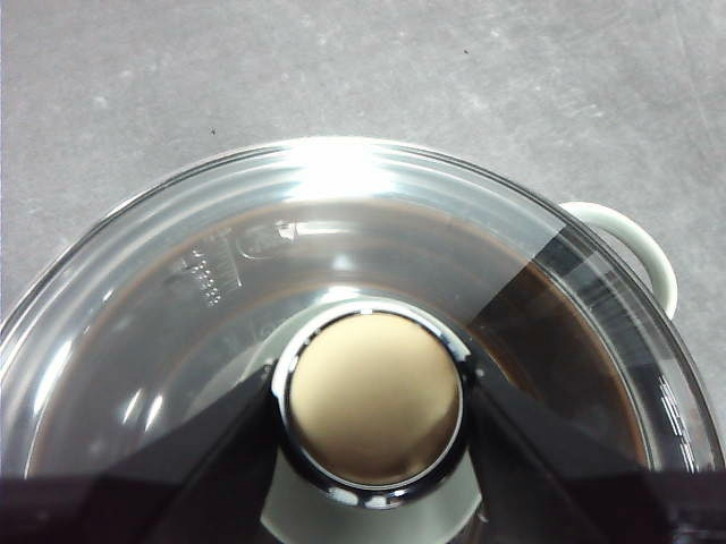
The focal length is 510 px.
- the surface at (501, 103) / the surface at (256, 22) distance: 0.219 metres
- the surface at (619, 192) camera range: 0.390 metres
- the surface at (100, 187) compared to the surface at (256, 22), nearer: the surface at (100, 187)
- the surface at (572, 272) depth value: 0.206 metres
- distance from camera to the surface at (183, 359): 0.226 metres
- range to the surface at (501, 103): 0.422 metres
